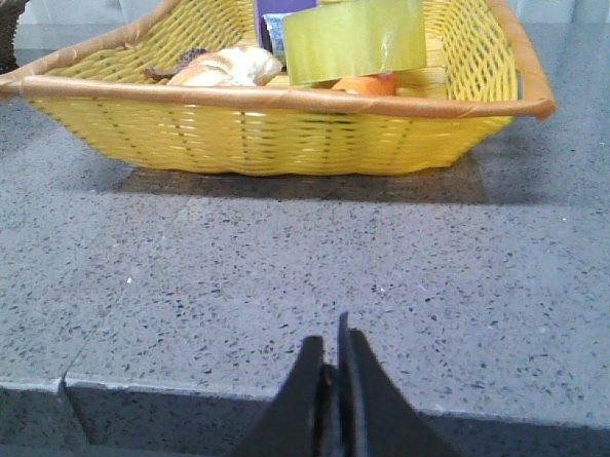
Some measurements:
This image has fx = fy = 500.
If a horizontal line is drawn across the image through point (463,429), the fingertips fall above it.
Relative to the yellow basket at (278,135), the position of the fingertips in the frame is lower.
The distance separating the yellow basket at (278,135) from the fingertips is 18 cm.
